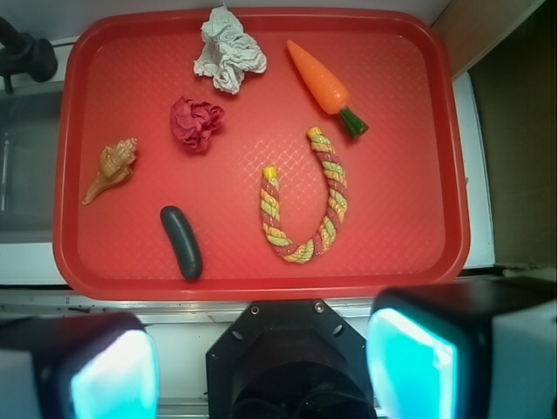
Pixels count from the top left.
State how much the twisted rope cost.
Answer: Can't tell from the photo
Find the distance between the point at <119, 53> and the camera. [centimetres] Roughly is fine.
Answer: About 30 cm.
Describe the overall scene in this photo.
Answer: Several small objects are spread out on a tray, including a toy carrot, a twisted rope bent into a U shape, a shell, two crumpled wads and a dark, elongated item. A sink with a dark faucet is partly visible on the left. Parts of a dark gripper with glowing blue-white areas show along the bottom edge.
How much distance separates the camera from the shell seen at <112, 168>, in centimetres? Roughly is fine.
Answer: About 28 cm.
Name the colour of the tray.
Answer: Red
